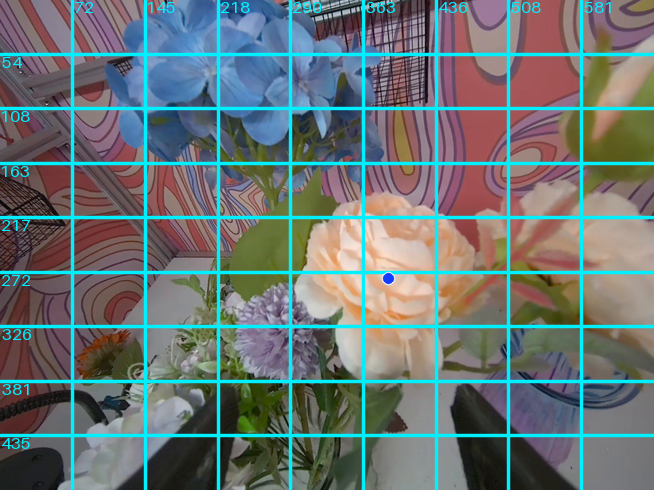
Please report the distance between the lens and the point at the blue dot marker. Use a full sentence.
The distance between the lens and the point at the blue dot marker is 11.3 cm.
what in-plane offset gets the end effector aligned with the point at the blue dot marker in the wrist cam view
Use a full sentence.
Lining up the fingers on the point at the blue dot marker means moving them 1.9 cm right and 2.4 cm up.
